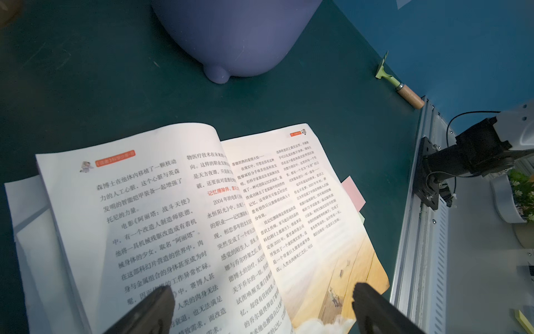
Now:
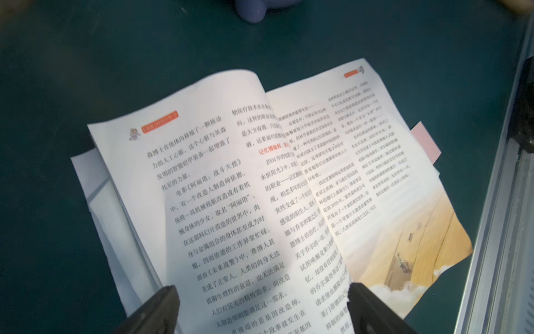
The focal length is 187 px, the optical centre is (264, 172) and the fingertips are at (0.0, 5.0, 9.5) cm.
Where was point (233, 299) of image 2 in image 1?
out of view
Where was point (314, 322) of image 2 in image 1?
out of view
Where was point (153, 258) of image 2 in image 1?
[85, 294]
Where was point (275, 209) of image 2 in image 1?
[218, 245]
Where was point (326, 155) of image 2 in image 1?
[271, 198]
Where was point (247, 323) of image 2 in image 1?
out of view
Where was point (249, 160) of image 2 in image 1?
[197, 200]
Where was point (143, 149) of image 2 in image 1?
[93, 182]
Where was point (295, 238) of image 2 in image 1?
[234, 273]
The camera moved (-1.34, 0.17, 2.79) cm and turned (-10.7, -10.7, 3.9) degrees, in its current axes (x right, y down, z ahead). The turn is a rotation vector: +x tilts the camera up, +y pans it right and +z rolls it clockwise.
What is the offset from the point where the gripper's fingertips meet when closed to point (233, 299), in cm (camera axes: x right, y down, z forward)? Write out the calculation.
In image 1: out of view, so can't triangulate
Depth ≈ 13.5 cm
Right of the camera ≈ -2.2 cm
Down from the camera ≈ 8.6 cm
Offset = (right, down, depth) - fingertips = (-2.2, 8.6, 13.5) - (0.0, 5.0, 9.5) = (-2.2, 3.6, 4.0) cm
Would the fingertips close on that exact spot? no
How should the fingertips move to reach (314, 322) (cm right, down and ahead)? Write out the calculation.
In image 1: out of view, so can't triangulate
Depth ≈ 14.2 cm
Right of the camera ≈ 3.8 cm
Down from the camera ≈ 10.7 cm
Offset = (right, down, depth) - fingertips = (3.8, 10.7, 14.2) - (0.0, 5.0, 9.5) = (3.8, 5.7, 4.7) cm
Would the fingertips close on that exact spot? no
